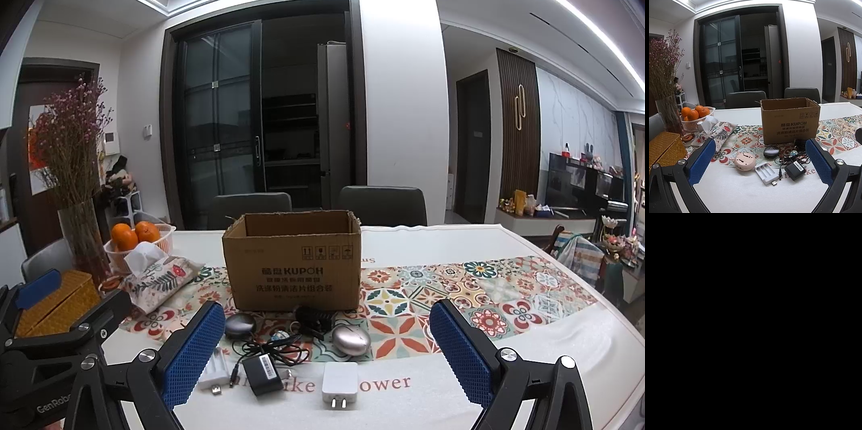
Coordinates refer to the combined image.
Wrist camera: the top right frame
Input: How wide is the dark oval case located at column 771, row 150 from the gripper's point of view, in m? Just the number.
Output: 0.056
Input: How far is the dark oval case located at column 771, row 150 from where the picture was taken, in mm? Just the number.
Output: 357
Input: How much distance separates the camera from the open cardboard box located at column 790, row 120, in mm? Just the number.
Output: 386
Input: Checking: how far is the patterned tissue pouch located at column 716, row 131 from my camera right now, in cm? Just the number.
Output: 43.1
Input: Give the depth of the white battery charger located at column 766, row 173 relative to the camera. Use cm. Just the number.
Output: 28.7
